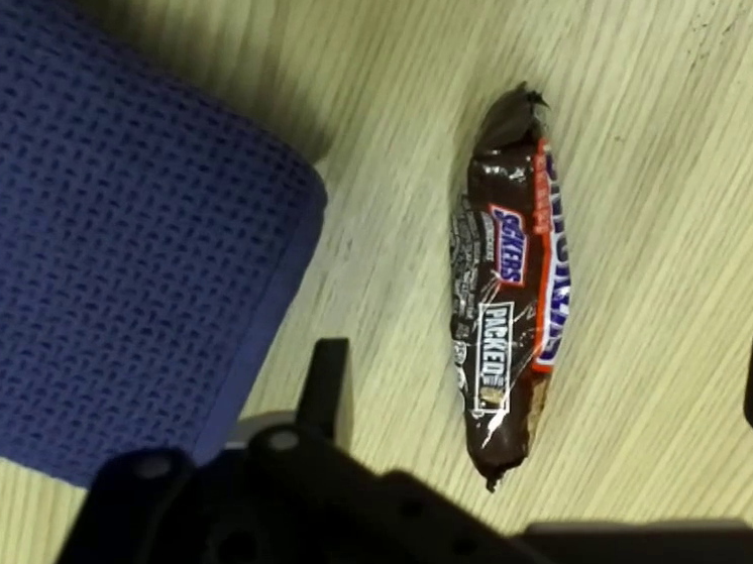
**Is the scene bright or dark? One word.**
Bright

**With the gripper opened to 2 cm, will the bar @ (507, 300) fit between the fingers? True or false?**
false

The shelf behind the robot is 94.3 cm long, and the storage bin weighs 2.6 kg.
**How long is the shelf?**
94.3 cm

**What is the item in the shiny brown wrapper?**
A Snickers bar

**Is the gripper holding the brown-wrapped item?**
No, it isn't

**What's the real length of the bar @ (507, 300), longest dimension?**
11.8 cm

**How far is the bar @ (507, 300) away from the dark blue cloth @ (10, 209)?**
13.2 cm

